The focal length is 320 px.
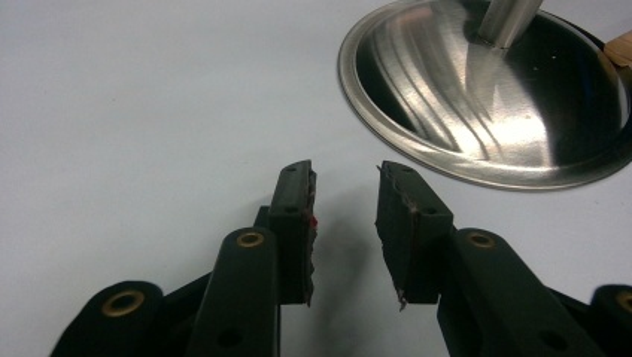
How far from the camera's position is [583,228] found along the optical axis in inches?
4.62

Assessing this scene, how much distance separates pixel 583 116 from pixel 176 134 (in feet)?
0.60

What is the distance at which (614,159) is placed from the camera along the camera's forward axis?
5.21 inches

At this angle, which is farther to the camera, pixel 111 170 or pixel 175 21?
pixel 175 21

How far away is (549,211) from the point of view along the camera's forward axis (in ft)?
0.40

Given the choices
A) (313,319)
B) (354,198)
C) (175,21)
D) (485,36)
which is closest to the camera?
(313,319)

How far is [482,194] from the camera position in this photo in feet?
0.41

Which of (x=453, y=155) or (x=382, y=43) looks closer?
(x=453, y=155)

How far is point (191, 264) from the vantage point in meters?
0.11

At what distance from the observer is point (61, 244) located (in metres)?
0.12

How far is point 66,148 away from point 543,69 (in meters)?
0.23

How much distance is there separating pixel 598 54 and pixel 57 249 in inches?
10.15

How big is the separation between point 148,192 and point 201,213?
0.99 inches

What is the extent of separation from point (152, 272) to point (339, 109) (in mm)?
102

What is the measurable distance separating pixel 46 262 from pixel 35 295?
0.01 m

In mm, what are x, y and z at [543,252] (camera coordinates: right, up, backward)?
(79, -26, -112)

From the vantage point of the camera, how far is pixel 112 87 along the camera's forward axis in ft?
0.53

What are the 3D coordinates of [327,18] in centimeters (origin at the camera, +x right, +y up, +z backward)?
(0.7, 9.8, -19.6)

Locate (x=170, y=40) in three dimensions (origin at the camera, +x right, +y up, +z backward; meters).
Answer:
(-0.083, 0.079, -0.184)

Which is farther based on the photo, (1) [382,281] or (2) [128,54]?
(2) [128,54]

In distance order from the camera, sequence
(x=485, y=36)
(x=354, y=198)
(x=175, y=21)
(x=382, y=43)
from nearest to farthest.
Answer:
(x=354, y=198) → (x=485, y=36) → (x=382, y=43) → (x=175, y=21)

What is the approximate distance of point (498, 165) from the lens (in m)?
0.13

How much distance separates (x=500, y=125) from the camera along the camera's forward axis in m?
0.14
